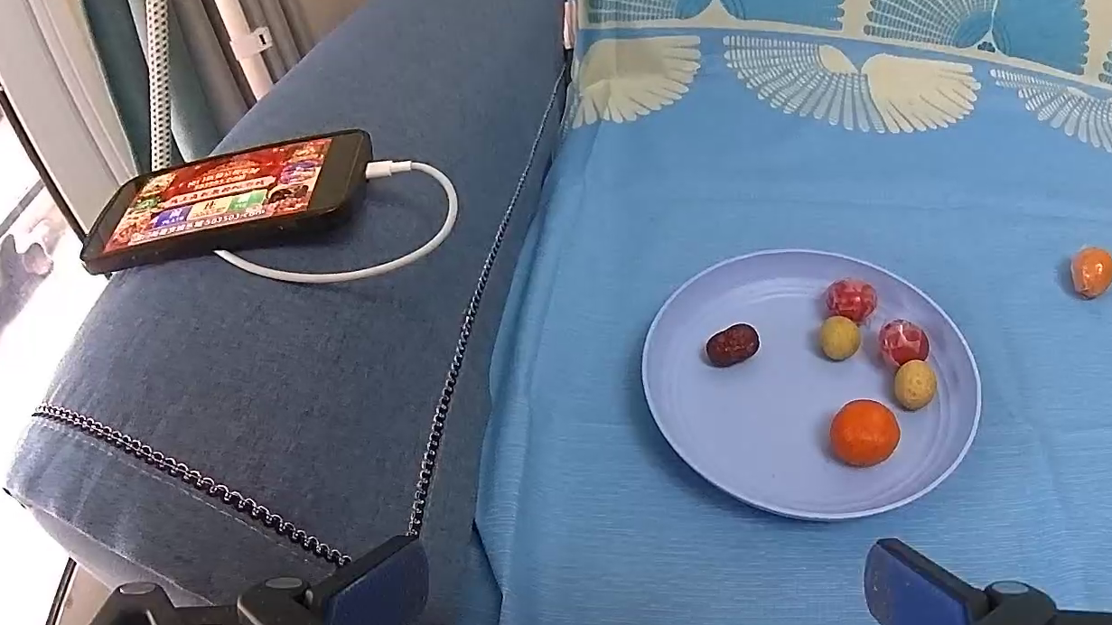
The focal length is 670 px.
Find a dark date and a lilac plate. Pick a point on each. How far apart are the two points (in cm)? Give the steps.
Dark date: pixel (732, 344), depth ~ 39.8 cm
Lilac plate: pixel (698, 412), depth ~ 38.3 cm
Difference across the image ~ 4.5 cm
Depth difference = 39.8 - 38.3 = 1.5 cm
Total distance = sqrt(difference across the image**2 + depth difference**2) = sqrt(4.5**2 + 1.5**2) = 4.7 cm
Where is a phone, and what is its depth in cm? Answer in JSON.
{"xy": [228, 200], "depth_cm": 27.4}
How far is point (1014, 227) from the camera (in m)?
0.483
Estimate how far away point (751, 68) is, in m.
0.637
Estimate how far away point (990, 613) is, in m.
0.087
